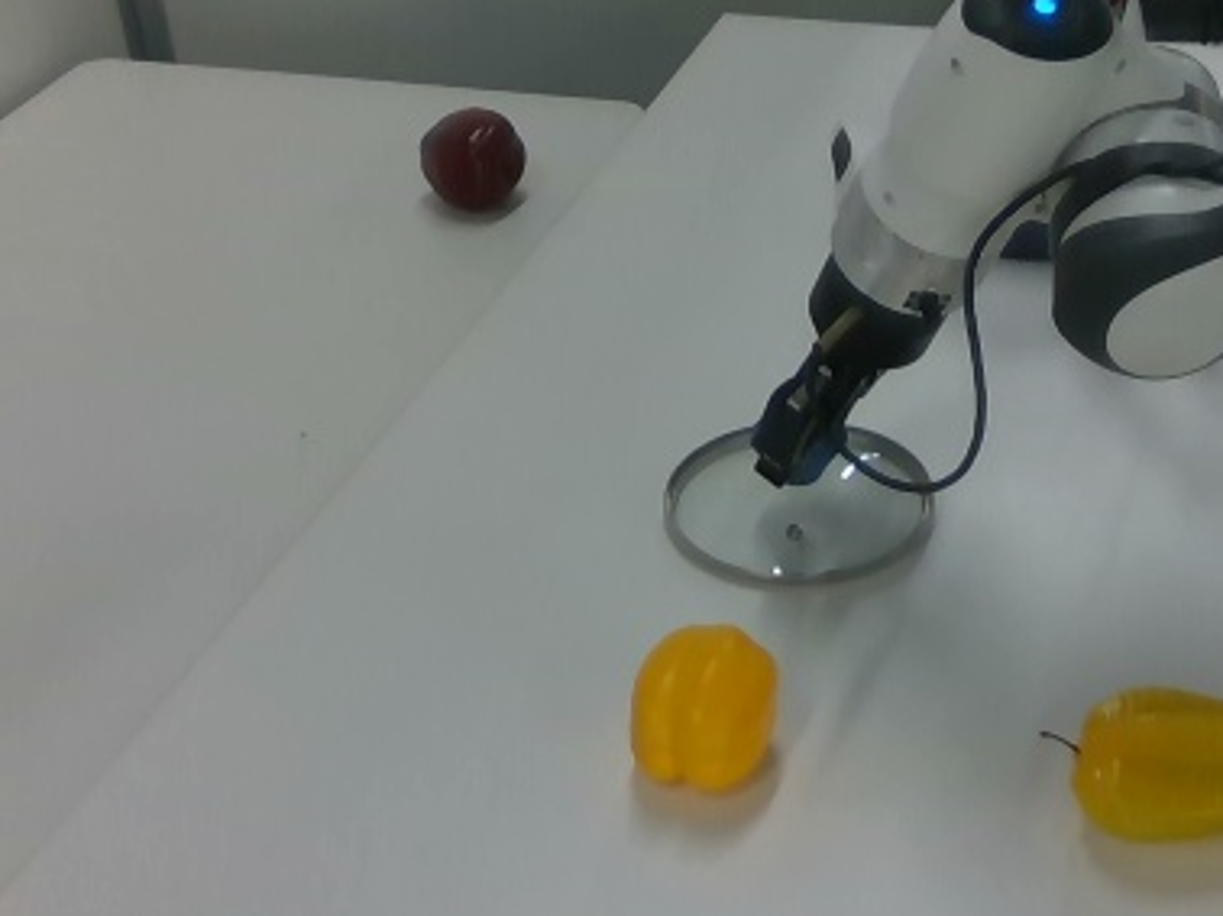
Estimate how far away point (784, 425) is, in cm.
111.4
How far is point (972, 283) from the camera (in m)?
1.040
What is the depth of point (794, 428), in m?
1.108
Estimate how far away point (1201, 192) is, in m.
0.924
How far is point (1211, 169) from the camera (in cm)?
94.5
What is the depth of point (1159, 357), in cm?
94.3
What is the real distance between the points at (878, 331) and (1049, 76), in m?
0.193
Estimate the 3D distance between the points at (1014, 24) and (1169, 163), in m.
0.101
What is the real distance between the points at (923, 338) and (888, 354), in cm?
2.1
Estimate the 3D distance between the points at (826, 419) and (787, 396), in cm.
4.8
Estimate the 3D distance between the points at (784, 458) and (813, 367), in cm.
5.7
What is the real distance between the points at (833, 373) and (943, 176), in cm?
16.4
